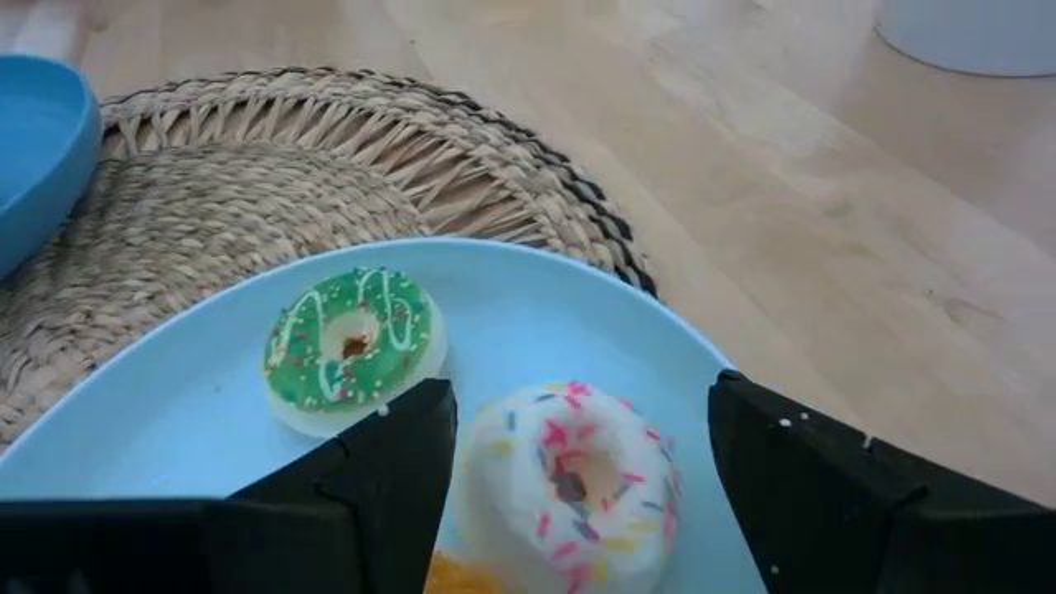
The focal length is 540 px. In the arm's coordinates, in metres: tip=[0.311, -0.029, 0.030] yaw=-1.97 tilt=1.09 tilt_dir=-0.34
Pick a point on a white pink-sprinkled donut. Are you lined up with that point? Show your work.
White pink-sprinkled donut: pixel (575, 471)
Spot straight below the gripper: (586, 410)
Offset right in the image ≈ -0.003 m
Offset up in the image ≈ -0.013 m
Image right, in the arm's axes = (cos(yaw), sin(yaw)) = (cos(-1.97), sin(-1.97)) = (-0.389, -0.921)
Image up, in the arm's axes = (-sin(yaw), cos(yaw)) = (0.921, -0.389)
Move = offset right × image right + offset up × image up = -0.003 × (-0.389, -0.921) + (-0.013) × (0.921, -0.389) = (-0.011, 0.008) m
Goal = tip + move = (0.311, -0.029) + (-0.011, 0.008) = (0.300, -0.021) m
Distance to move = √((-0.011)² + 0.008²) = 0.014 m
Lined up (within 0.02 m)? 0.014 < 0.02, so yes
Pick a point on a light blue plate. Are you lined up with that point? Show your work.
Light blue plate: pixel (182, 438)
Spot straight below the gripper: (586, 410)
Offset right in the image ≈ -0.107 m
Offset up in the image ≈ 0.007 m (measured parallel to the ground, though from here the point appears below the landing spot)
Image right, in the arm's axes = (cos(yaw), sin(yaw)) = (cos(-1.97), sin(-1.97)) = (-0.389, -0.921)
Image up, in the arm's axes = (-sin(yaw), cos(yaw)) = (0.921, -0.389)
Move = offset right × image right + offset up × image up = -0.107 × (-0.389, -0.921) + 0.007 × (0.921, -0.389) = (0.048, 0.096) m
Goal = tip + move = (0.311, -0.029) + (0.048, 0.096) = (0.359, 0.067) m
Distance to move = √(0.048² + 0.096²) = 0.107 m
Lined up (within 0.02 m)? 0.107 ≥ 0.02, so no
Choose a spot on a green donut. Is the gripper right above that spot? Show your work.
Green donut: pixel (352, 337)
Spot straight below the gripper: (586, 410)
Offset right in the image ≈ -0.059 m
Offset up in the image ≈ 0.027 m
Image right, in the arm's axes = (cos(yaw), sin(yaw)) = (cos(-1.97), sin(-1.97)) = (-0.389, -0.921)
Image up, in the arm's axes = (-sin(yaw), cos(yaw)) = (0.921, -0.389)
Move = offset right × image right + offset up × image up = -0.059 × (-0.389, -0.921) + 0.027 × (0.921, -0.389) = (0.048, 0.044) m
Goal = tip + move = (0.311, -0.029) + (0.048, 0.044) = (0.359, 0.015) m
Distance to move = √(0.048² + 0.044²) = 0.065 m
Lined up (within 0.02 m)? 0.065 ≥ 0.02, so no
